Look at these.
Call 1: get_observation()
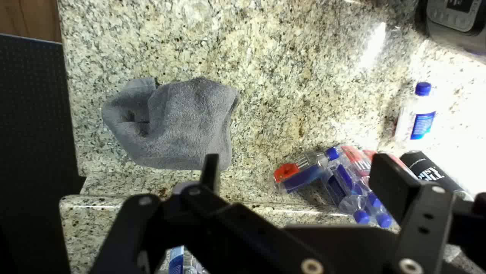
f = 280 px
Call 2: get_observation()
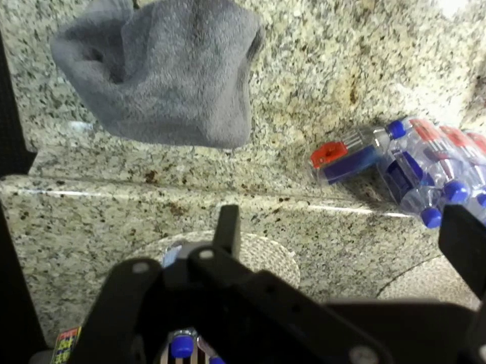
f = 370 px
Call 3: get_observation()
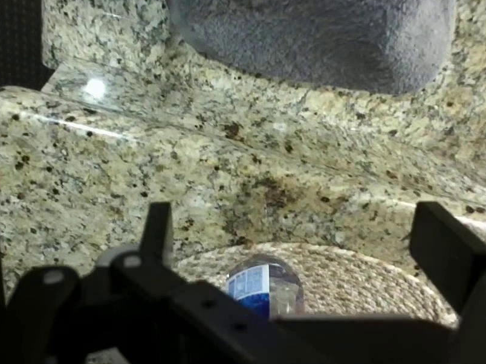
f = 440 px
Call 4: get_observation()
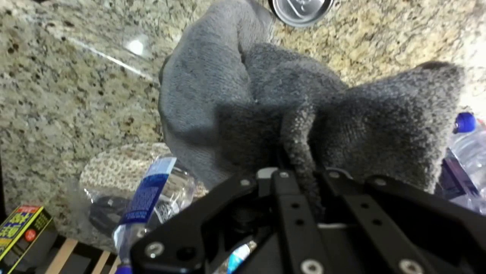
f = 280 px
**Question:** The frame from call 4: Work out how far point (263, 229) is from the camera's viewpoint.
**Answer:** Roughly 12.4 cm

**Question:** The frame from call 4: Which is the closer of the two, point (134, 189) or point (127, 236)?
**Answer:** Point (127, 236)

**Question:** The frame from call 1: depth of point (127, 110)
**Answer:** Roughly 55.3 cm

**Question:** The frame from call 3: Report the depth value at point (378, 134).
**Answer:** Roughly 47.3 cm

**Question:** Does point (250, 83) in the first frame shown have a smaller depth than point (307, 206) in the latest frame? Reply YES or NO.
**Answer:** NO

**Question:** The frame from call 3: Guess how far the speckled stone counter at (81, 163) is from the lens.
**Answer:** Roughly 36.0 cm

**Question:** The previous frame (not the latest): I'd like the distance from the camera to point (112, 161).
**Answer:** Roughly 35.7 cm

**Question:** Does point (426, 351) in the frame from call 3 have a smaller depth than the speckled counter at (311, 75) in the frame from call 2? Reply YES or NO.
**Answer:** YES

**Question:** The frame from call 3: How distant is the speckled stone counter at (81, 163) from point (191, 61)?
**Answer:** Roughly 14.7 cm

